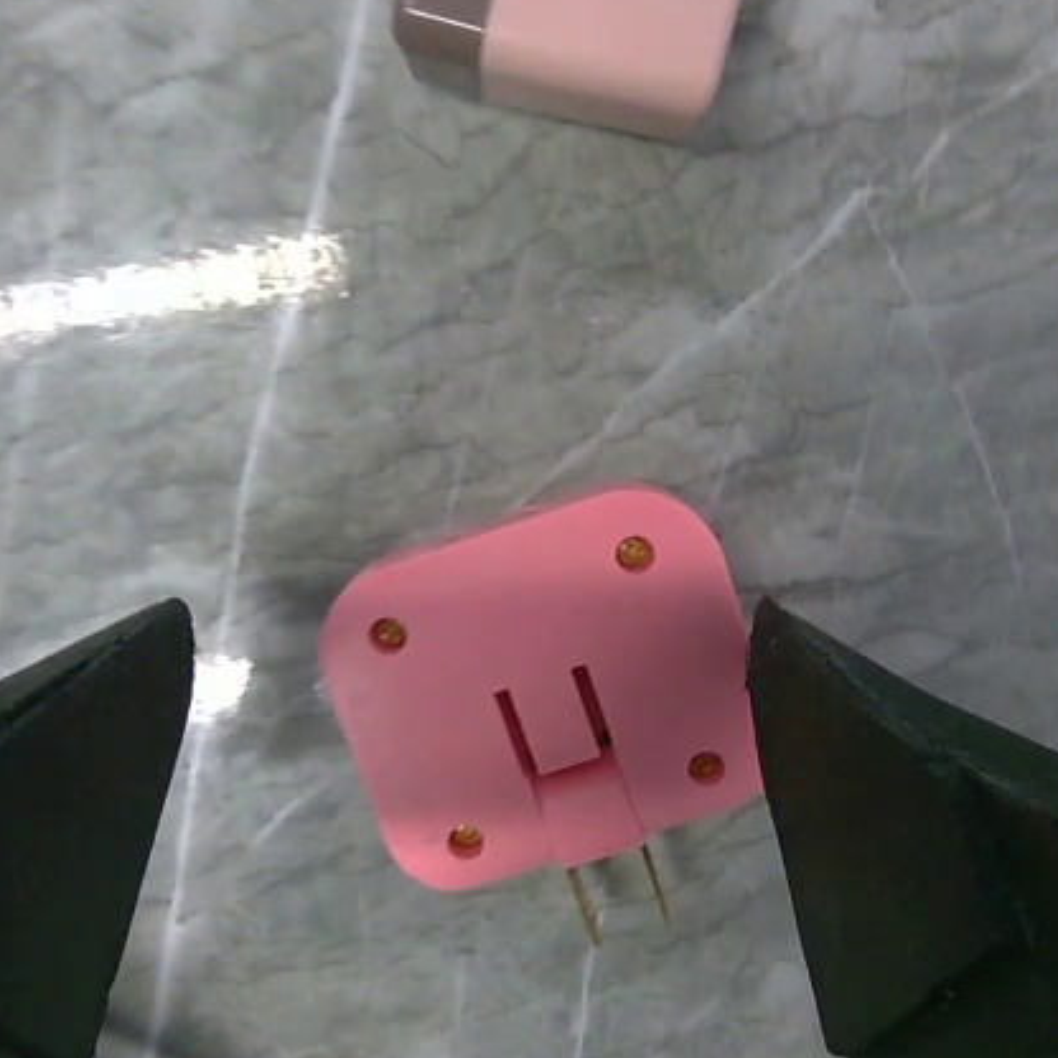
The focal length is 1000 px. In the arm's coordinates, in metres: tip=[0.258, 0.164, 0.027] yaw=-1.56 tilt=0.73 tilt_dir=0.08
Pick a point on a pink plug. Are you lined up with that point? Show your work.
Pink plug: pixel (532, 718)
Spot straight below the gripper: (464, 629)
Error right in the picture ≈ 0.010 m
Error up in the picture ≈ -0.014 m
Picture right, in the arm's axes = (cos(yaw), sin(yaw)) = (cos(-1.56), sin(-1.56)) = (0.011, -1.000)
Picture up, in the arm's axes = (-sin(yaw), cos(yaw)) = (1.000, 0.011)
Move = error right × picture right + error up × picture up = 0.010 × (0.011, -1.000) + (-0.014) × (1.000, 0.011) = (-0.014, -0.010) m
New position = tip + move = (0.258, 0.164) + (-0.014, -0.010) = (0.244, 0.154) m
Length of the move = √((-0.014)² + (-0.010)²) = 0.017 m
Lined up (within 0.02 m)? 0.017 < 0.02, so yes
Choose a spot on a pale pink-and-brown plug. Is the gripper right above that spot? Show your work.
Pale pink-and-brown plug: pixel (570, 8)
Spot straight below the gripper: (464, 629)
Error right in the picture ≈ 0.016 m
Error up in the picture ≈ 0.085 m
Picture right, in the arm's axes = (cos(yaw), sin(yaw)) = (cos(-1.56), sin(-1.56)) = (0.011, -1.000)
Picture up, in the arm's axes = (-sin(yaw), cos(yaw)) = (1.000, 0.011)
Move = error right × picture right + error up × picture up = 0.016 × (0.011, -1.000) + 0.085 × (1.000, 0.011) = (0.085, -0.015) m
New position = tip + move = (0.258, 0.164) + (0.085, -0.015) = (0.343, 0.149) m
Length of the move = √(0.085² + (-0.015)²) = 0.086 m
Lined up (within 0.02 m)? 0.086 ≥ 0.02, so no
